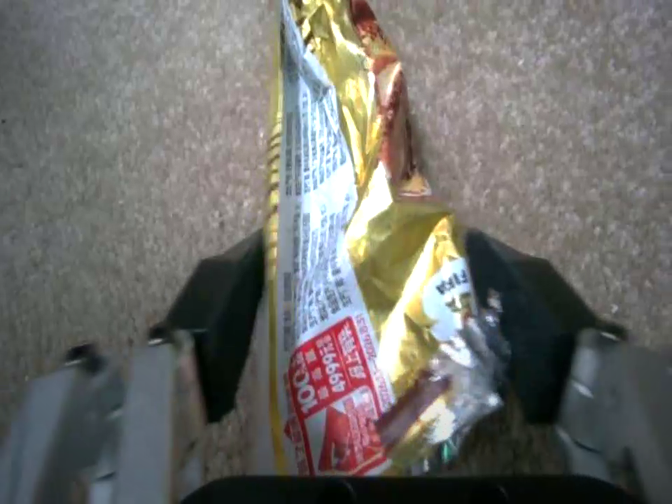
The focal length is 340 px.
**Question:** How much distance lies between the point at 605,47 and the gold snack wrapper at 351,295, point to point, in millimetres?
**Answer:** Around 158 mm, point to point.

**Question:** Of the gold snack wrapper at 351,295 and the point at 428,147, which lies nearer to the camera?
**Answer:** I'd say the gold snack wrapper at 351,295.

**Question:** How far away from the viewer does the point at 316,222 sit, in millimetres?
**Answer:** Around 117 mm.

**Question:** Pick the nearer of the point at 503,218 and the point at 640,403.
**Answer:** The nearer one is the point at 640,403.

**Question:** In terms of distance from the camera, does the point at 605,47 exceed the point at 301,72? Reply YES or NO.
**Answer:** YES

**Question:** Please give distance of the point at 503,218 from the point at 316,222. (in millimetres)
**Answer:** Estimated: 78 mm.

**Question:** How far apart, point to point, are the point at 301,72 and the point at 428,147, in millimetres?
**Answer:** I get 63 mm.

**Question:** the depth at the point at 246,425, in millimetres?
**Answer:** About 120 mm from the camera.

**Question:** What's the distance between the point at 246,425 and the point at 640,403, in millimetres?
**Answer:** 109 mm

